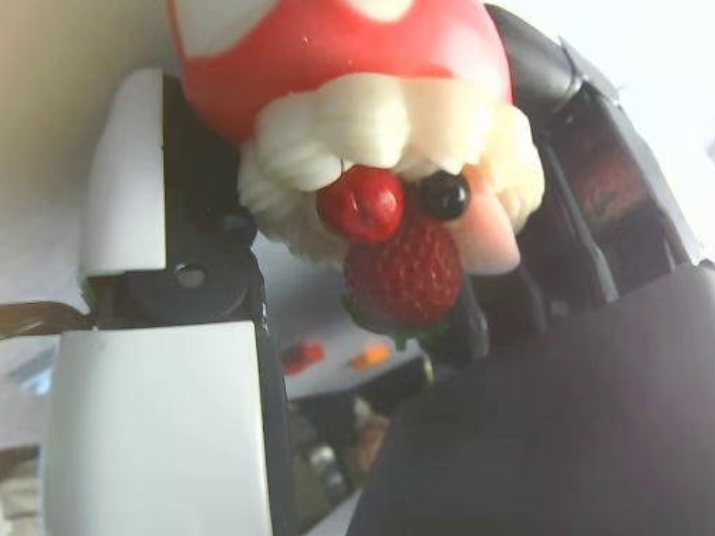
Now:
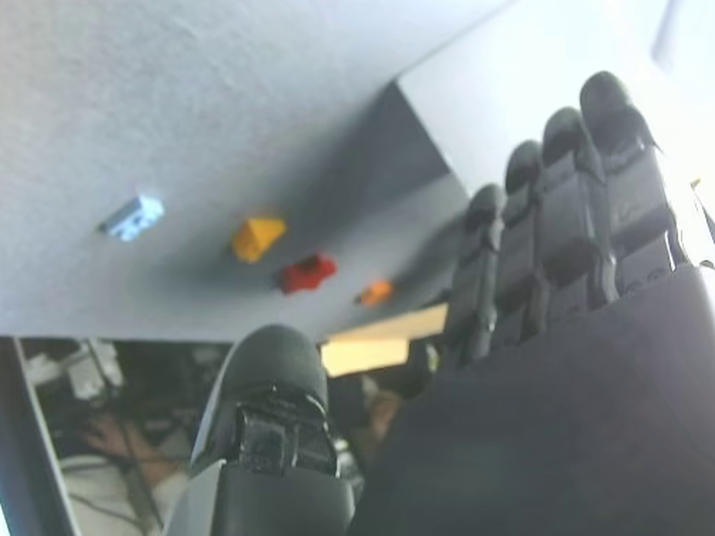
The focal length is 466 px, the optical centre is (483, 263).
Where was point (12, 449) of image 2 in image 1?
out of view
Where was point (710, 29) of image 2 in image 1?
out of view
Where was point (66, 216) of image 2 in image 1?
out of view
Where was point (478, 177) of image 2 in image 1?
hidden
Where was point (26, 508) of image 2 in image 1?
out of view
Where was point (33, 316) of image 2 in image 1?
out of view
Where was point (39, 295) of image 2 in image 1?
out of view
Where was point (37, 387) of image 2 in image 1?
out of view
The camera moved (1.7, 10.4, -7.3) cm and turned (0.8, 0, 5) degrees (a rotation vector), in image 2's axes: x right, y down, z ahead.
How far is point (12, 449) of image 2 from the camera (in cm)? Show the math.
Match in image 1: out of view, so can't triangulate
Estimated depth ~ 49.2 cm
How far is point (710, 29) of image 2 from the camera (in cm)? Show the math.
Match in image 1: out of view, so can't triangulate
Estimated depth ~ 42.1 cm
